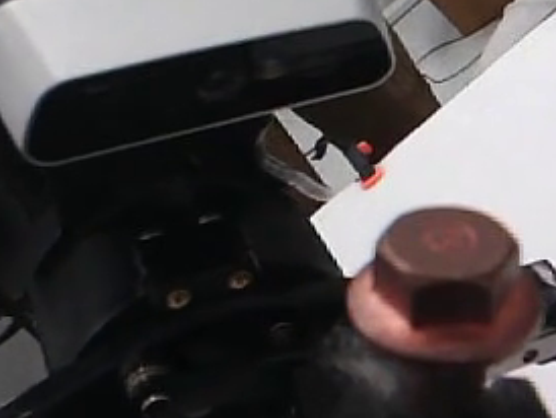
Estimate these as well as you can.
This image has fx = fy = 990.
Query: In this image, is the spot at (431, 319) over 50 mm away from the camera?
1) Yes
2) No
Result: 1
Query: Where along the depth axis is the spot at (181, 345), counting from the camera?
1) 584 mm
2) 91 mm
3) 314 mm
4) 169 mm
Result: 4
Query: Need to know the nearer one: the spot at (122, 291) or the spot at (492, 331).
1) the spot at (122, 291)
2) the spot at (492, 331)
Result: 2
